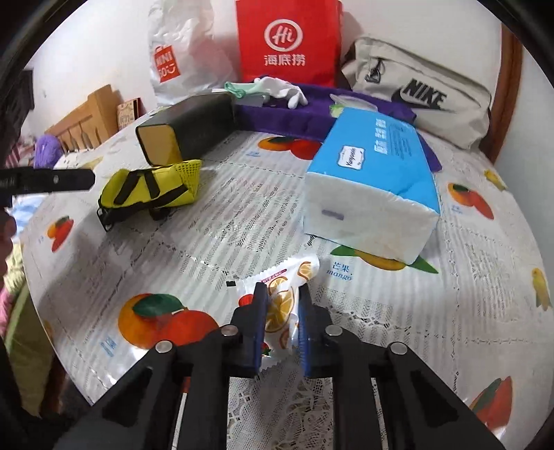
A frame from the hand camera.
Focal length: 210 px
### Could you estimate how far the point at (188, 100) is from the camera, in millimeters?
234 millimeters

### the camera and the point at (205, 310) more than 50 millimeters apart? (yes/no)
Yes

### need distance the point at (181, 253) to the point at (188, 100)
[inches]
8.9 inches

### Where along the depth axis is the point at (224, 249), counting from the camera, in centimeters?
15.1 centimeters

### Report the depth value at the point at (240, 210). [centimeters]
17.7 centimeters

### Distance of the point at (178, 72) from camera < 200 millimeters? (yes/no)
No

